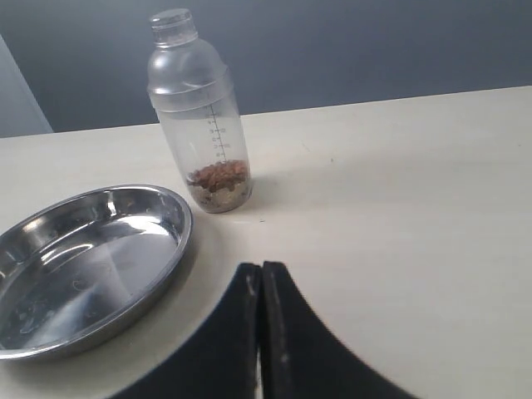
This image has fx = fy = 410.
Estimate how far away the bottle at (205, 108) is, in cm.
39.4
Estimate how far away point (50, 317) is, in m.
0.363
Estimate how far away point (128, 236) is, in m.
0.433
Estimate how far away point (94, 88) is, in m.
1.121
